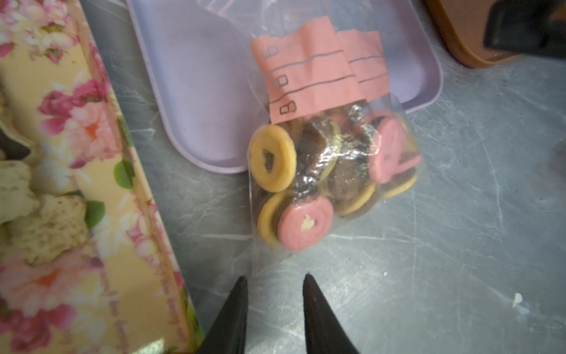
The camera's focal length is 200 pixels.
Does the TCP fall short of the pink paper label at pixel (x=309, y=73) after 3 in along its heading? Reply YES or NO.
NO

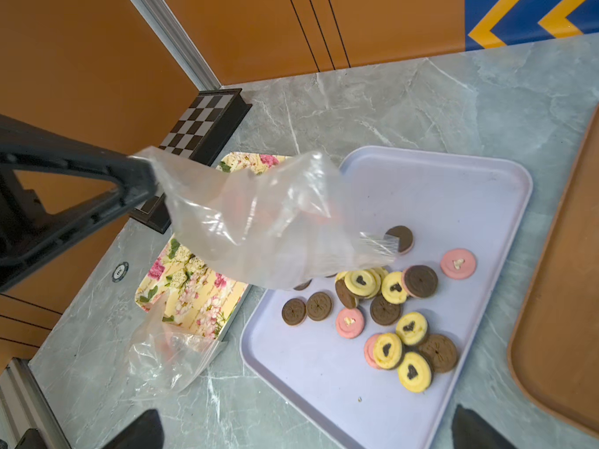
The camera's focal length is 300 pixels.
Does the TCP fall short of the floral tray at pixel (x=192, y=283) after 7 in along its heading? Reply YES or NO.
YES

